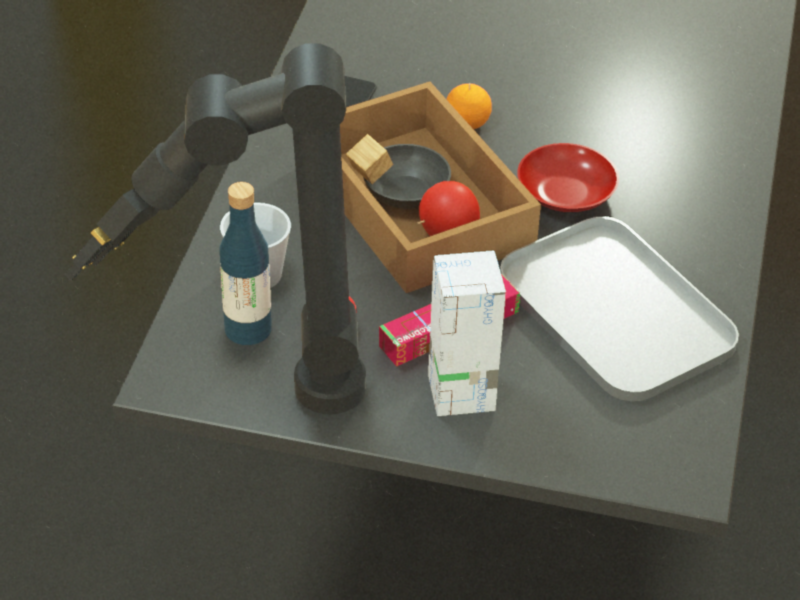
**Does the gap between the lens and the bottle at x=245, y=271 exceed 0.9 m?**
Yes.

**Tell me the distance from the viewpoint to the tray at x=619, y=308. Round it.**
About 2.3 m.

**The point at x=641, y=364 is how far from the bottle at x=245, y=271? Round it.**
About 0.5 m.

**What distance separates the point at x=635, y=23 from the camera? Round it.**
About 2.8 m.

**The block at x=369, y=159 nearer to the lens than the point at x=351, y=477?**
Yes.

